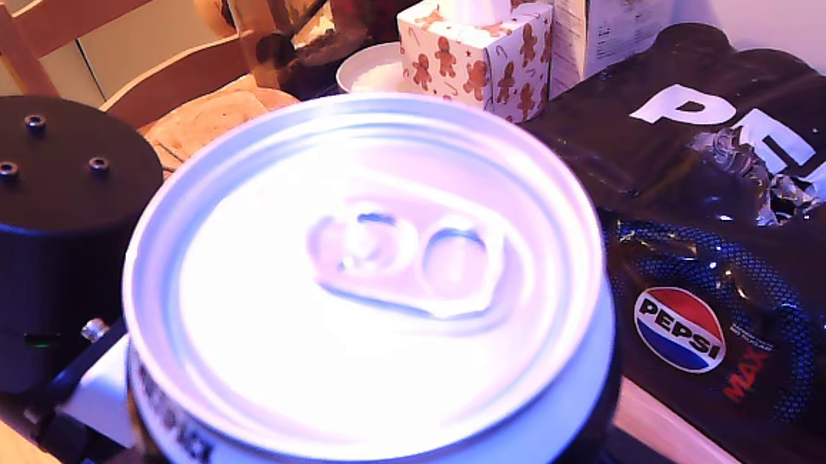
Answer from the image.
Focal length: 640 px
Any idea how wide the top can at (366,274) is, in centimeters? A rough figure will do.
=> About 6 centimeters.
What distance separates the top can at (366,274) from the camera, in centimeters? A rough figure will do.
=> About 8 centimeters.
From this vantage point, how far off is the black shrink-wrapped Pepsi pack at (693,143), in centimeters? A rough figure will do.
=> About 44 centimeters.
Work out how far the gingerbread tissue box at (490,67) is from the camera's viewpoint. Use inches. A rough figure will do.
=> About 23 inches.
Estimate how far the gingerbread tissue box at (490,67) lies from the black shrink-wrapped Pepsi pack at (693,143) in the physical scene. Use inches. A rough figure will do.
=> About 8 inches.
